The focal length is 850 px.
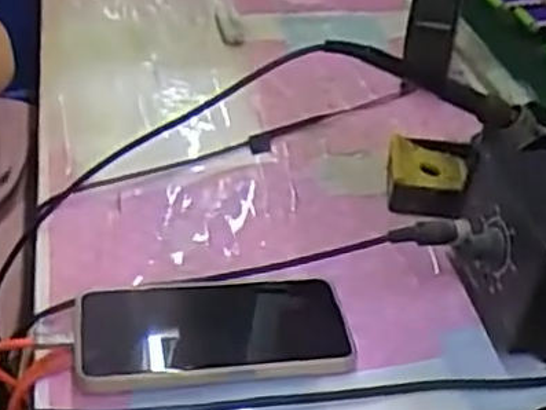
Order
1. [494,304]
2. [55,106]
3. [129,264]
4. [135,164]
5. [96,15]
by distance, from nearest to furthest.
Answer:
[494,304]
[129,264]
[135,164]
[55,106]
[96,15]

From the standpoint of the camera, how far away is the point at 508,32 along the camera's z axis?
914mm

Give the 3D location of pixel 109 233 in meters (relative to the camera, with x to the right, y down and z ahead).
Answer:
(-0.117, 0.020, 0.613)

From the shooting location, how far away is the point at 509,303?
506 mm

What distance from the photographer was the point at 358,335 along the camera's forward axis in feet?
1.76

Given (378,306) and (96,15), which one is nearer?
(378,306)

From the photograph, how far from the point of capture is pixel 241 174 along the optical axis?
0.66m

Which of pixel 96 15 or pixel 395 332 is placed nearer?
pixel 395 332

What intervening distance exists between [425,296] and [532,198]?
0.10m

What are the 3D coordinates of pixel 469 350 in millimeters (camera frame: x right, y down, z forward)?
(123, 91, 528)

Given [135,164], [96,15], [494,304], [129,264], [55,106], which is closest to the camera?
[494,304]

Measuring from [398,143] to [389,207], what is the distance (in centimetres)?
5.7

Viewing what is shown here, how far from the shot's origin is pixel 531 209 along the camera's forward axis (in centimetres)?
49.6

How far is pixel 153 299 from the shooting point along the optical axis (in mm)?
541

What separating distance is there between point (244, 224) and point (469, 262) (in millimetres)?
160

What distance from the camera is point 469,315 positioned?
21.68 inches

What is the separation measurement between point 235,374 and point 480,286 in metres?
0.17

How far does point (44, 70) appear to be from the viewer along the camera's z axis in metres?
0.80

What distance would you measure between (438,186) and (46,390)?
31.4 cm

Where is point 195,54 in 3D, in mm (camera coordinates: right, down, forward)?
(-73, -143, 808)

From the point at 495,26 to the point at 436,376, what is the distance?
51.3 cm

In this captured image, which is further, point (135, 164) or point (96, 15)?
point (96, 15)

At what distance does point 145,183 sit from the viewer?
0.65 m
